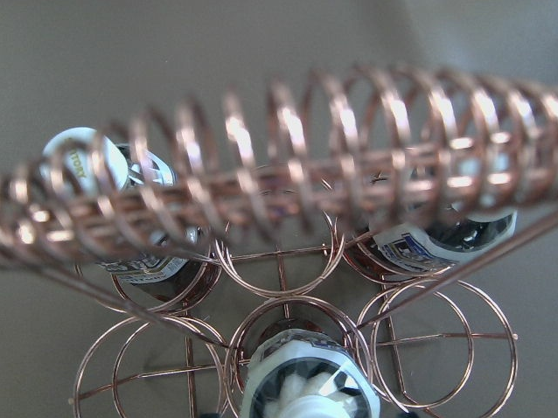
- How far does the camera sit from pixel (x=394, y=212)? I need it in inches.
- about 4.7 in
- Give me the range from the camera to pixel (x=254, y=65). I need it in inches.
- about 16.5 in
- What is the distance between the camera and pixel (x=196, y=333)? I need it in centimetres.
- about 34.8 cm
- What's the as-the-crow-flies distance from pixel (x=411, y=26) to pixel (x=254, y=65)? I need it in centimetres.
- about 17.2 cm
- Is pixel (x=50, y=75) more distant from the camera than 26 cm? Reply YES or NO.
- YES
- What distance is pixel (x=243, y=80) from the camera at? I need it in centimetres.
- about 41.5 cm
